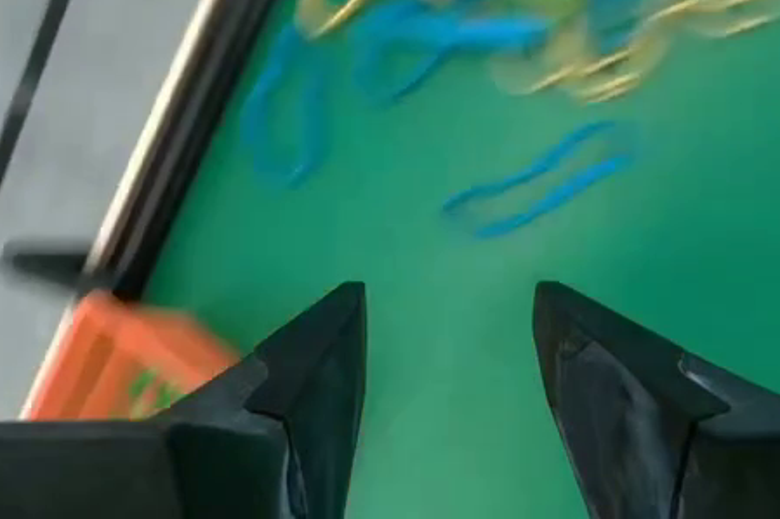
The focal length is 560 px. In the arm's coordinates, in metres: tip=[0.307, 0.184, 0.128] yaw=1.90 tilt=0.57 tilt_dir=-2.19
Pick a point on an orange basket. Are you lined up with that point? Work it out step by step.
Orange basket: pixel (139, 354)
Where the gripper would land: (534, 289)
Error right in the picture ≈ -0.155 m
Error up in the picture ≈ -0.027 m
Picture right, in the arm's axes = (cos(yaw), sin(yaw)) = (cos(1.90), sin(1.90)) = (-0.323, 0.946)
Picture up, in the arm's axes = (-sin(yaw), cos(yaw)) = (-0.946, -0.323)
Move = error right · picture right + error up · picture up = -0.155 · (-0.323, 0.946) + (-0.027) · (-0.946, -0.323) = (0.076, -0.138) m
Goal = tip + move = (0.307, 0.184) + (0.076, -0.138) = (0.383, 0.046) m
Distance to move = √(0.076² + (-0.138)²) = 0.158 m
Lined up (within 0.02 m)? 0.158 ≥ 0.02, so no
